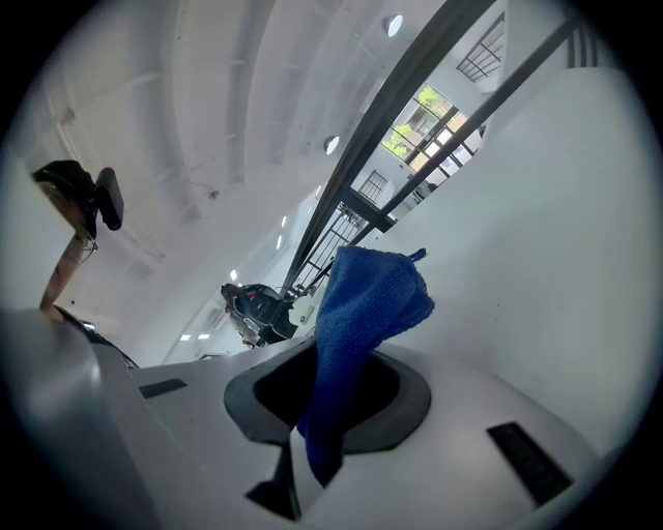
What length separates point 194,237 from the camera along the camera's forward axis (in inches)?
101.81

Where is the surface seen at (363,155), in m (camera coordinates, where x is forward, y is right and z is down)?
(0.449, 0.101, -0.350)

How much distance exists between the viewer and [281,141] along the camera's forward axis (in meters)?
3.232

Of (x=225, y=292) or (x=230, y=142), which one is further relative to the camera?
(x=230, y=142)

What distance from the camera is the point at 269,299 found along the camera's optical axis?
4.252ft

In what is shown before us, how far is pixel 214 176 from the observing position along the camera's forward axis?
2.483 metres

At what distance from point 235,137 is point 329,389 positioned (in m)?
3.903

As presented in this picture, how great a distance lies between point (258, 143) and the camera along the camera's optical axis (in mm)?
2818

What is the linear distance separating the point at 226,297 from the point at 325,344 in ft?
4.752

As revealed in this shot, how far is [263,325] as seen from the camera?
44.03 inches

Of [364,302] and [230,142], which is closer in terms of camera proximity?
[364,302]

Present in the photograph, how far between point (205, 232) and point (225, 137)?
1967mm

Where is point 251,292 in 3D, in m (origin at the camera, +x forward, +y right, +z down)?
(1.250, -0.694, 0.254)

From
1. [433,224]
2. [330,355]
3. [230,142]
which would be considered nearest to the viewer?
[330,355]

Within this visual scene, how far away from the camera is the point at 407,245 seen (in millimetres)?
312

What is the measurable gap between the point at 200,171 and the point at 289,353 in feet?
11.979

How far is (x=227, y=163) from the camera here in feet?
8.330

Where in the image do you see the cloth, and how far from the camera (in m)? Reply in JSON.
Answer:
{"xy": [361, 305], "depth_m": 0.082}
